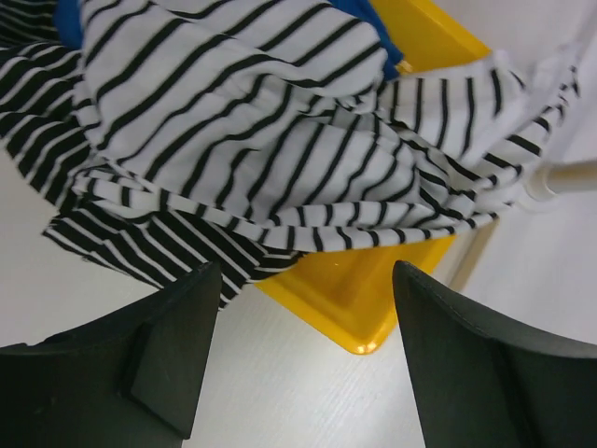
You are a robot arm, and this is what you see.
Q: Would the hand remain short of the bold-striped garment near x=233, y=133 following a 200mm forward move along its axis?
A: no
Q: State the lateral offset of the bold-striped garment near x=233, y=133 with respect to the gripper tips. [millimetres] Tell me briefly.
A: The side-to-side move that centers the gripper on the bold-striped garment near x=233, y=133 is 41mm left.
